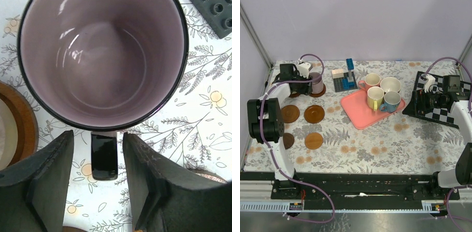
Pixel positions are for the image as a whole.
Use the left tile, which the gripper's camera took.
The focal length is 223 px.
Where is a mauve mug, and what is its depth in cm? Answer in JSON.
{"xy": [103, 52], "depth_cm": 18.8}
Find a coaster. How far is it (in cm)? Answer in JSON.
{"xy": [25, 116], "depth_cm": 20.2}
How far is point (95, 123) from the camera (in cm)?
12.4
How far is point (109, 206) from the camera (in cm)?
21.3
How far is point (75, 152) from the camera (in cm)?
21.2
